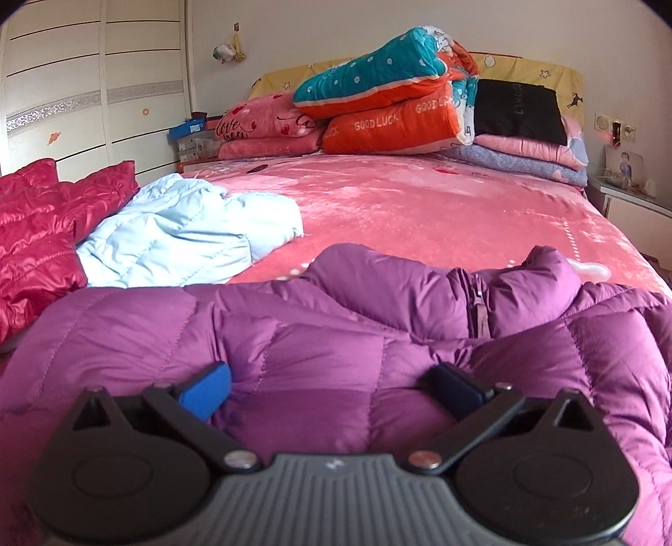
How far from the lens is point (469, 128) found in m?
0.875

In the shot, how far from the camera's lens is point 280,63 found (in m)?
1.560

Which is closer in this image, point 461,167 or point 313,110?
point 461,167

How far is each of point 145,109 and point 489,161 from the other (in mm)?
2271

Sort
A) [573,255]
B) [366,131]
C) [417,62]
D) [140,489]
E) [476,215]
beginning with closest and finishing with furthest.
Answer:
[140,489], [573,255], [476,215], [417,62], [366,131]

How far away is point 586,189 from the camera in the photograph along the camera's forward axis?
35.38 inches

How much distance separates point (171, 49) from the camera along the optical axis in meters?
1.650

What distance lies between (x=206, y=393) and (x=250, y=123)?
145.9cm

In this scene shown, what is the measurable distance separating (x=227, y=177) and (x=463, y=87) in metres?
0.889

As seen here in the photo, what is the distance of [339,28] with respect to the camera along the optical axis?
128.4 centimetres

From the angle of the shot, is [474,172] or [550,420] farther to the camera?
[474,172]

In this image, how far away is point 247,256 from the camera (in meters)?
0.262

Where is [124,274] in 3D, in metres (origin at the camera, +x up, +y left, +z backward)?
(0.016, 0.167, -0.212)

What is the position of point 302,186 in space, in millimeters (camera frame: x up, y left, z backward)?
(222, 60, -609)

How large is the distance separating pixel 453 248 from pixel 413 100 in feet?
2.666

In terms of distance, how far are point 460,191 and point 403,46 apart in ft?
1.837

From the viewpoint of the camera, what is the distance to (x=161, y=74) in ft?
5.532

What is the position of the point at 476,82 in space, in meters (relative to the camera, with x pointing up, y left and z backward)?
(0.838, -0.567, -0.921)

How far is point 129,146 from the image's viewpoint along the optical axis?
1705 mm

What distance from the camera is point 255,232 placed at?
255mm

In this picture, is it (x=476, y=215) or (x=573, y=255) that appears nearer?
(x=573, y=255)

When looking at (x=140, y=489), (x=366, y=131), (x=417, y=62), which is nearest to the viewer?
(x=140, y=489)

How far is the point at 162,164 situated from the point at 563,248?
8.148 ft
